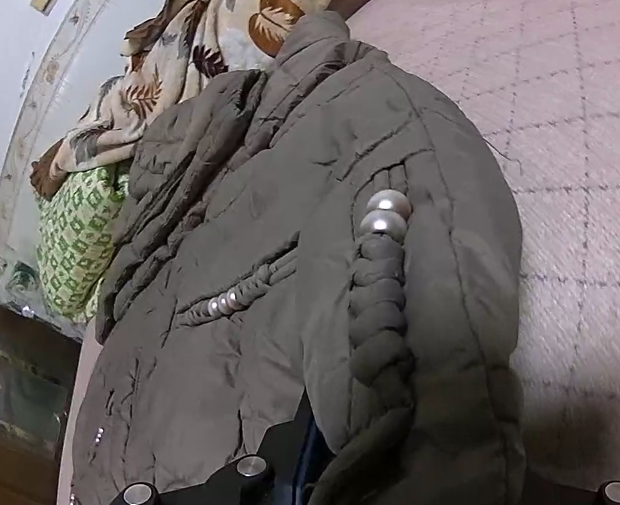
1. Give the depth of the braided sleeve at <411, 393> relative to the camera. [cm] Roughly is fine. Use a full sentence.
The estimated depth of the braided sleeve at <411, 393> from the camera is 8cm.
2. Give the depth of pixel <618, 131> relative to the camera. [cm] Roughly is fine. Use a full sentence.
The estimated depth of pixel <618, 131> from the camera is 10cm.
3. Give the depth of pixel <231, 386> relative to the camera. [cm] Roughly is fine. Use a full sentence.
The estimated depth of pixel <231, 386> from the camera is 15cm.
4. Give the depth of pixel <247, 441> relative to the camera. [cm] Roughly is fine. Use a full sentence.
The estimated depth of pixel <247, 441> from the camera is 13cm.
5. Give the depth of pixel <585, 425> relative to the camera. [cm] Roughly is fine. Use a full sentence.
The estimated depth of pixel <585, 425> from the camera is 8cm.
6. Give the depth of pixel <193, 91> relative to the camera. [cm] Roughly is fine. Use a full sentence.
The estimated depth of pixel <193, 91> from the camera is 68cm.
